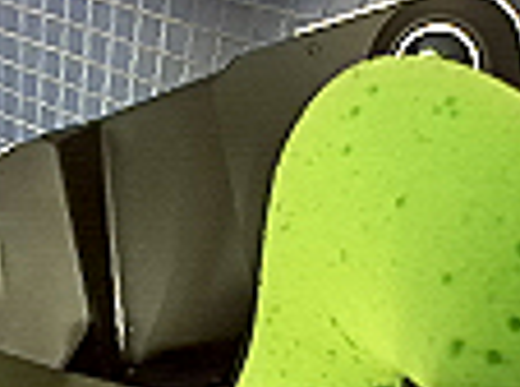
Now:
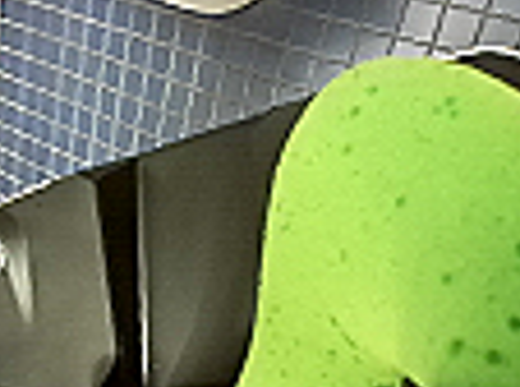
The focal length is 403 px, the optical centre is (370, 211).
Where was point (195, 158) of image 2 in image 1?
[160, 119]
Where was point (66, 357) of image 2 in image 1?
[40, 325]
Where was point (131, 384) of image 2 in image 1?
[107, 347]
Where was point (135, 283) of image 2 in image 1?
[106, 249]
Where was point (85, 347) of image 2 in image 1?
[58, 315]
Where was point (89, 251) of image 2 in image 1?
[56, 217]
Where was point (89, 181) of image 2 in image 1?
[51, 144]
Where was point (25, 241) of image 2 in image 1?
out of view
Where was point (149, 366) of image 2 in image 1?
[125, 331]
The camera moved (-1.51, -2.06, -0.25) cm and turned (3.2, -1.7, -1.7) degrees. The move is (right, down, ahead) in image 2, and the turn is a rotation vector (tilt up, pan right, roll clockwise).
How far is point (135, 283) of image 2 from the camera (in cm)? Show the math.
In image 1: (106, 249)
Lens distortion: small
Corrected for the turn = (106, 249) rotated by (-3.2, 1.7, 1.7) degrees = (120, 263)
Shift in y = 263 − 283 = -20 px
Pixels from centre = 263 − 211 = 52 px
Depth = (focal length × move down − pixels from centre × move ahead) / shift = (403 × (-2.06) − 52 × (-0.25)) / (-20) = (-830.18 − (-13)) / (-20) = -817.18 / (-20) = 40.9 cm
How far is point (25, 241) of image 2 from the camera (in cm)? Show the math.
In image 1: out of view, so can't triangulate
Depth ≈ 44.1 cm
